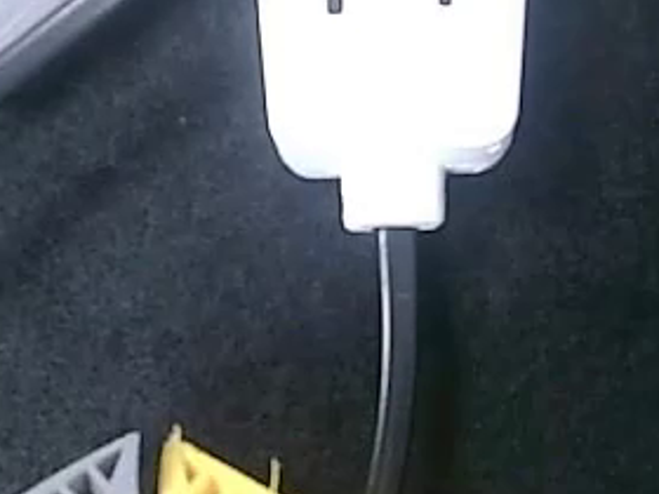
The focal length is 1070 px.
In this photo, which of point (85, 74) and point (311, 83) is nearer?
point (311, 83)

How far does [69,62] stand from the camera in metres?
0.14

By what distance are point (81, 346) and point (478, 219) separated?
5.4 cm

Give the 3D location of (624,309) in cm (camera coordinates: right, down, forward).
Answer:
(3.5, 0.8, 13.4)

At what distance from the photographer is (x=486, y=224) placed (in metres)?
0.14

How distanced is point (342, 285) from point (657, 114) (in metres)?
0.04

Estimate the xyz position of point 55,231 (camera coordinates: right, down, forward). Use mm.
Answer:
(-37, -2, 141)

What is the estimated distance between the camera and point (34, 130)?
0.14 m

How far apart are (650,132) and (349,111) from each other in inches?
1.70

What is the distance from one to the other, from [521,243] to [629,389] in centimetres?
2.2

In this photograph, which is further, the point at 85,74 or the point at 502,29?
the point at 85,74

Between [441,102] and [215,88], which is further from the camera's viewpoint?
[215,88]

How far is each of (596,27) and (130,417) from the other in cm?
7.7

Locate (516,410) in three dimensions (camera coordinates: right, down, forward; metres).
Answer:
(0.023, 0.020, 0.133)

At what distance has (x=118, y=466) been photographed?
0.12 m

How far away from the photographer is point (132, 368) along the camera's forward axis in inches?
5.41

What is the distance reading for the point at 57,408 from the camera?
0.14 m

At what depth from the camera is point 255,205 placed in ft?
0.46

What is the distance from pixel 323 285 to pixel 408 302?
0.01 meters

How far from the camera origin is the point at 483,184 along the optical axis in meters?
0.14

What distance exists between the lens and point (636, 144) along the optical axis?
13.7 cm
